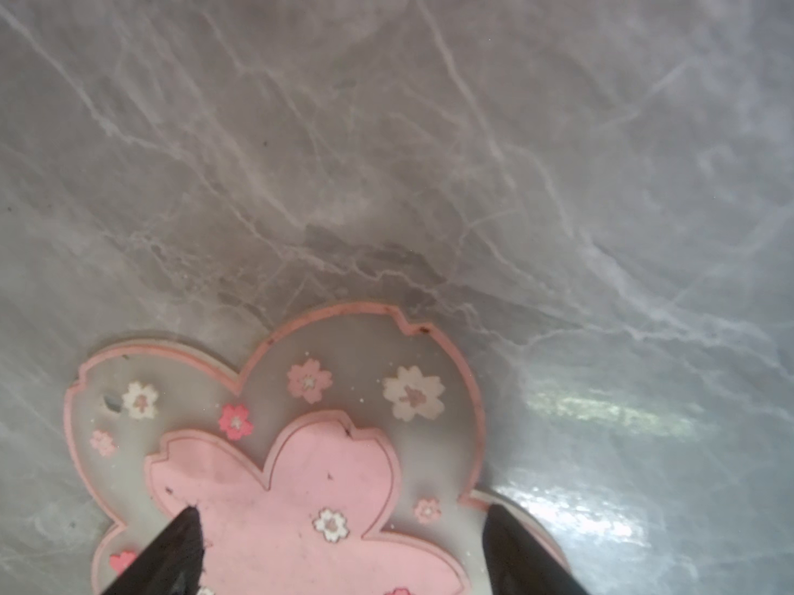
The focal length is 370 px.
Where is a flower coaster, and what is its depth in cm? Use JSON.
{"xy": [320, 451], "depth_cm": 10.0}
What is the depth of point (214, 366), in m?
0.098
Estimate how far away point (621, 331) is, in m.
0.080
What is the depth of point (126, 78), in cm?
8.1
